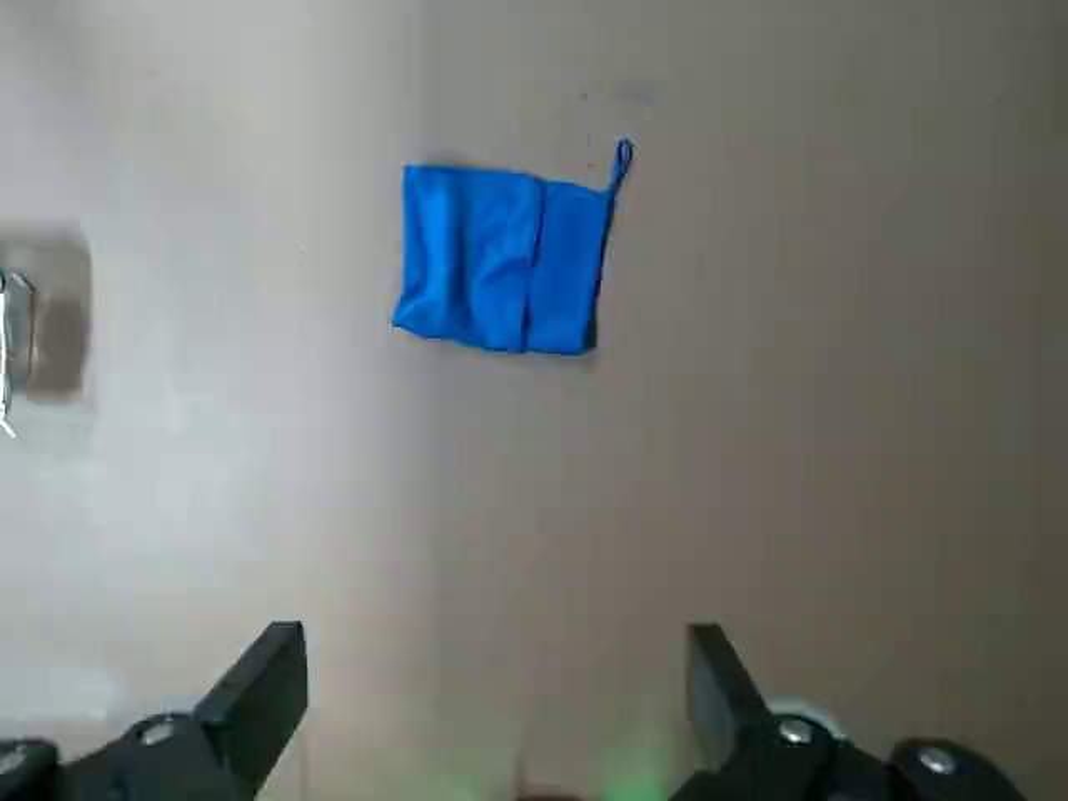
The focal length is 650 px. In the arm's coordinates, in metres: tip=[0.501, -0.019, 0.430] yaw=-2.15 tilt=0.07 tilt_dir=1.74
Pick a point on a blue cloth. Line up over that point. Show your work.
Blue cloth: at (503, 246)
Going straight down, the gripper lands at: (551, 387)
Offset right in the image ≈ -0.040 m
Offset up in the image ≈ 0.123 m
Image right, in the arm's axes = (cos(yaw), sin(yaw)) = (cos(-2.15), sin(-2.15)) = (-0.547, -0.837)
Image up, in the arm's axes = (-sin(yaw), cos(yaw)) = (0.837, -0.547)
Move = offset right × image right + offset up × image up = -0.040 × (-0.547, -0.837) + 0.123 × (0.837, -0.547) = (0.125, -0.034) m
New position = tip + move = (0.501, -0.019) + (0.125, -0.034) = (0.626, -0.053) m
Distance to move = √(0.125² + (-0.034)²) = 0.130 m
Lined up already (within 0.02 m)? 0.130 ≥ 0.02, so no
